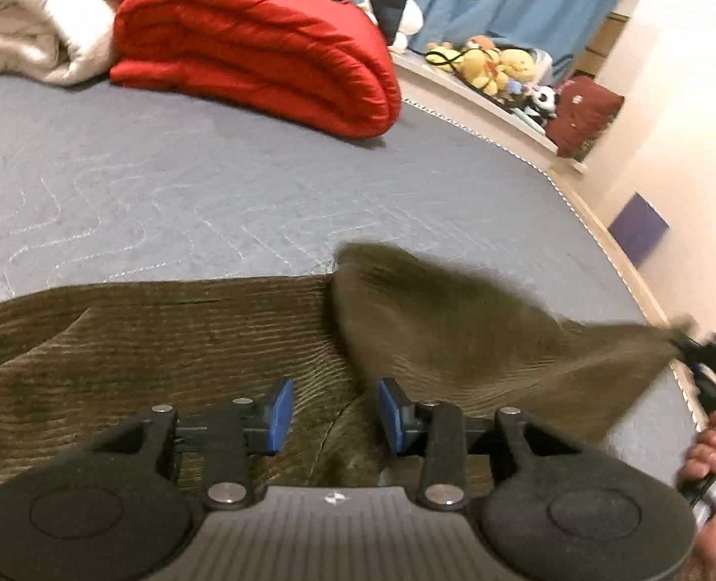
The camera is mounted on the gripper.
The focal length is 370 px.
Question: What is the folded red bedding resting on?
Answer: The folded red bedding is resting on the grey mattress.

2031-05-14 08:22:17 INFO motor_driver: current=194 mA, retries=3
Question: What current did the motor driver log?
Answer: The motor driver logged a current of 194 mA.

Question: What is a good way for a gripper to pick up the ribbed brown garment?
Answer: Pinch a raised fold and lift slowly.

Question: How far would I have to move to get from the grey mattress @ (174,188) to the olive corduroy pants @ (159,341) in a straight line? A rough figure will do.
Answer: 0.23 meters

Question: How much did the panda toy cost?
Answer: Can't tell from the photo.

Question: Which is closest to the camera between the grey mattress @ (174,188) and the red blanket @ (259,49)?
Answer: the grey mattress

